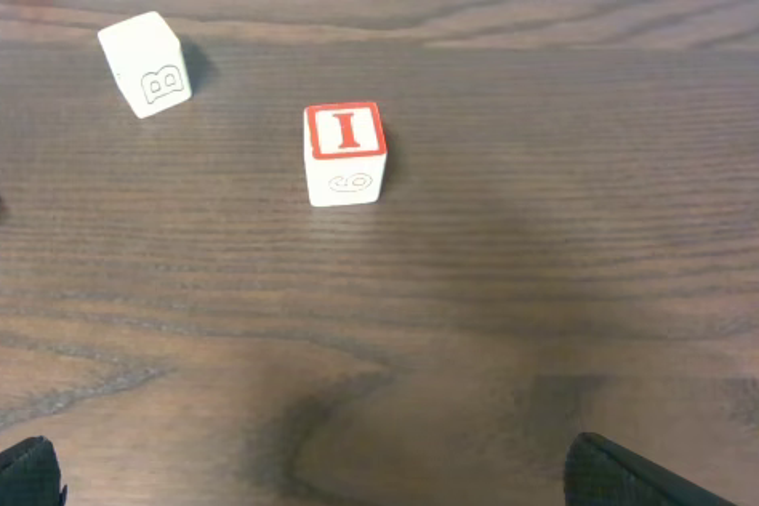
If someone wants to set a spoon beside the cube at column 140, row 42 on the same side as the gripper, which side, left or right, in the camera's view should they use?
right
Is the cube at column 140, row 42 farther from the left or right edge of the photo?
right
